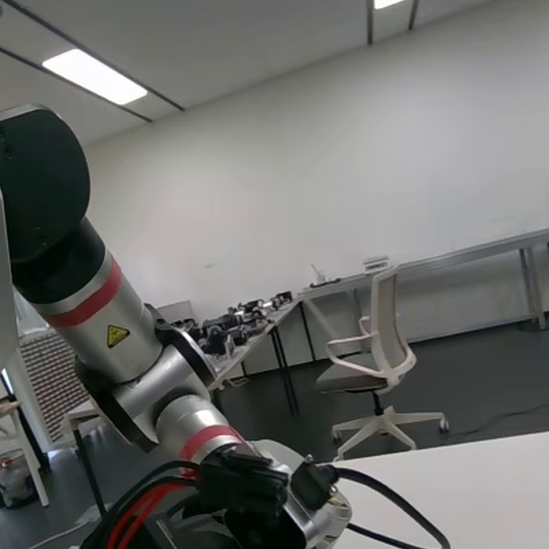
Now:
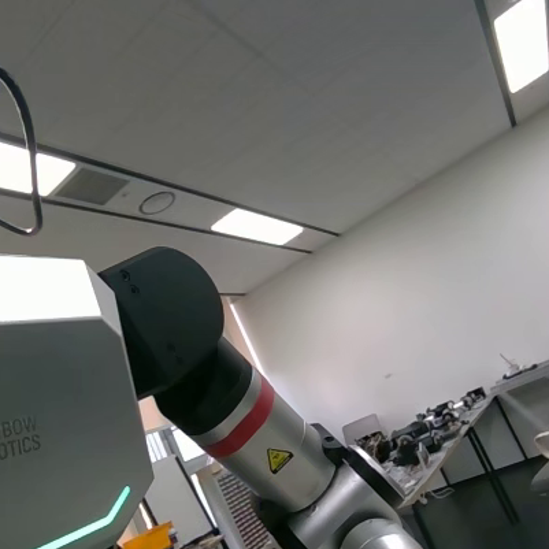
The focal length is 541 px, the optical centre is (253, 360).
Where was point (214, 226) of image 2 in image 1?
[46, 63]
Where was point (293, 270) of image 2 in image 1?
[129, 136]
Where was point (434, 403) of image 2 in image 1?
[246, 299]
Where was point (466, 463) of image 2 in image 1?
[263, 358]
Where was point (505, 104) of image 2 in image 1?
[367, 19]
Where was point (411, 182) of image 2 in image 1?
[265, 73]
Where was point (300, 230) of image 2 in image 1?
[144, 94]
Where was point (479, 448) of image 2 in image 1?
[278, 346]
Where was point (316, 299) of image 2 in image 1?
[149, 173]
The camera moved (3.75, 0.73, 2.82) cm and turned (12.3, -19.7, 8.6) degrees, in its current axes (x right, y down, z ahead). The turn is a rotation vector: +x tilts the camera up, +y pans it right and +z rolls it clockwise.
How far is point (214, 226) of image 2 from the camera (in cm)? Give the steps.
Same point in image 1: (46, 63)
Lens distortion: small
Corrected for the turn = (46, 63) rotated by (-12.3, 19.7, -8.6) degrees = (222, 231)
Disparity in x = 222 - 214 = 8 px, too small to triangulate
Estimated depth ≈ 380.8 cm
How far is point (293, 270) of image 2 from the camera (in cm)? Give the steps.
Same point in image 1: (129, 136)
Lens distortion: small
Corrected for the turn = (129, 136) rotated by (-12.3, 19.7, -8.6) degrees = (298, 273)
Disparity in x = 298 - 293 = 5 px, too small to triangulate
Estimated depth ≈ 543.4 cm
